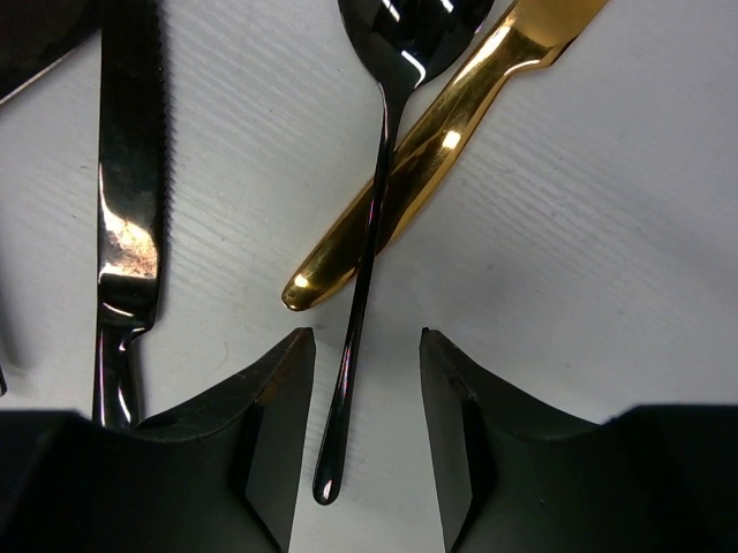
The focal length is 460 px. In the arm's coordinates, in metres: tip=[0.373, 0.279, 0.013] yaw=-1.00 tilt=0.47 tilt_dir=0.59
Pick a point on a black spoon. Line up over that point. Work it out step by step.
Black spoon: at (415, 29)
Where the gripper would land: (365, 332)
Gap right in the image ≈ 0.013 m
Gap up in the image ≈ 0.089 m
Image right, in the arm's axes = (cos(yaw), sin(yaw)) = (cos(-1.00), sin(-1.00)) = (0.540, -0.841)
Image up, in the arm's axes = (-sin(yaw), cos(yaw)) = (0.841, 0.540)
Move = gap right × image right + gap up × image up = 0.013 × (0.540, -0.841) + 0.089 × (0.841, 0.540) = (0.082, 0.037) m
Goal = tip + move = (0.373, 0.279) + (0.082, 0.037) = (0.455, 0.316) m
Length of the move = √(0.082² + 0.037²) = 0.090 m
Already lined up (within 0.02 m)? 0.090 ≥ 0.02, so no
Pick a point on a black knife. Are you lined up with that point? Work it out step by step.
Black knife: at (125, 196)
Where the gripper would land: (365, 332)
Gap right in the image ≈ -0.071 m
Gap up in the image ≈ 0.047 m
Image right, in the arm's axes = (cos(yaw), sin(yaw)) = (cos(-1.00), sin(-1.00)) = (0.540, -0.841)
Image up, in the arm's axes = (-sin(yaw), cos(yaw)) = (0.841, 0.540)
Move = gap right × image right + gap up × image up = -0.071 × (0.540, -0.841) + 0.047 × (0.841, 0.540) = (0.001, 0.085) m
Goal = tip + move = (0.373, 0.279) + (0.001, 0.085) = (0.374, 0.364) m
Length of the move = √(0.001² + 0.085²) = 0.085 m
Lined up (within 0.02 m)? 0.085 ≥ 0.02, so no
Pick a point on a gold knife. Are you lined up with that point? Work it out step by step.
Gold knife: at (461, 104)
Where the gripper would land: (365, 332)
Gap right in the image ≈ 0.027 m
Gap up in the image ≈ 0.072 m
Image right, in the arm's axes = (cos(yaw), sin(yaw)) = (cos(-1.00), sin(-1.00)) = (0.540, -0.841)
Image up, in the arm's axes = (-sin(yaw), cos(yaw)) = (0.841, 0.540)
Move = gap right × image right + gap up × image up = 0.027 × (0.540, -0.841) + 0.072 × (0.841, 0.540) = (0.075, 0.016) m
Goal = tip + move = (0.373, 0.279) + (0.075, 0.016) = (0.448, 0.295) m
Length of the move = √(0.075² + 0.016²) = 0.077 m
Lined up (within 0.02 m)? 0.077 ≥ 0.02, so no
